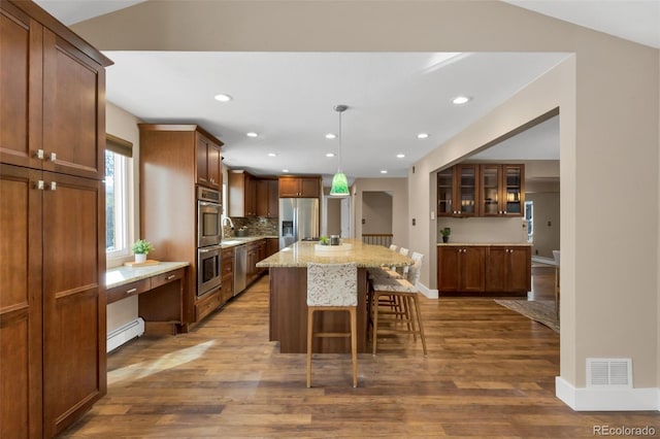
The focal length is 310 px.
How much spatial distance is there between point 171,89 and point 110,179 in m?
1.22

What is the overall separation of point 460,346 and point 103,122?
3.51 m

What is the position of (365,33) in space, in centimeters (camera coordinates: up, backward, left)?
(128, -216, -25)

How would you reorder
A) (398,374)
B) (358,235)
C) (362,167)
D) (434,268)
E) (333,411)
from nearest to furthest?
1. (333,411)
2. (398,374)
3. (434,268)
4. (362,167)
5. (358,235)

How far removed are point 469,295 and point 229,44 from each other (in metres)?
5.03

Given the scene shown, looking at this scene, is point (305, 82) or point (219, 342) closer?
point (305, 82)

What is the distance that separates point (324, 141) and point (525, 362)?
135 inches

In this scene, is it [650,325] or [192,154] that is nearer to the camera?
[650,325]

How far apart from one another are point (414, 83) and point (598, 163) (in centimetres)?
142

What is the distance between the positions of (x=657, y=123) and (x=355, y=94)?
2.14m

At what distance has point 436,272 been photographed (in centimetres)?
516

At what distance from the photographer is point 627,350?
2.10 meters

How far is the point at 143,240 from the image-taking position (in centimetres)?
337

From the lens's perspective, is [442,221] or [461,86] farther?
[442,221]

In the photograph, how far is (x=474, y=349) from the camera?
3.03 m

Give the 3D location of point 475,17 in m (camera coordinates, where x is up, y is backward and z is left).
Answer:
(1.40, -2.17, -1.01)

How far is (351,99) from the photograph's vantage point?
9.53ft

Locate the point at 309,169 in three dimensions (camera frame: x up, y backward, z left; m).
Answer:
(1.07, -6.70, 0.43)

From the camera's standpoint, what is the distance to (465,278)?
17.0 feet

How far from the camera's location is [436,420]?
197 cm

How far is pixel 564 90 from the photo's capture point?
2.21 meters

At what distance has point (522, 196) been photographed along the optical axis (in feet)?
18.1

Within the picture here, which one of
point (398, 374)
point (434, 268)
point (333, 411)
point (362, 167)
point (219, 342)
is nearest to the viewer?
point (333, 411)
